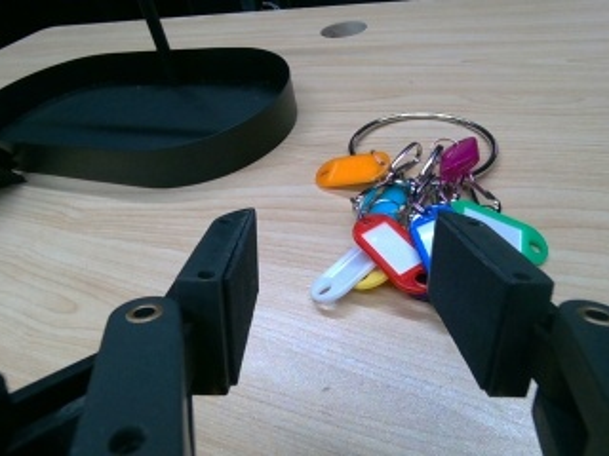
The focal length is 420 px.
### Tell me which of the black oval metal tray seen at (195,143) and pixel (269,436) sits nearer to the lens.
pixel (269,436)

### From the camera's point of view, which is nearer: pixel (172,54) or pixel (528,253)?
pixel (528,253)

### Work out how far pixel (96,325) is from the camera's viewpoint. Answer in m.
0.197 m

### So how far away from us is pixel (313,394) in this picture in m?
0.154 m

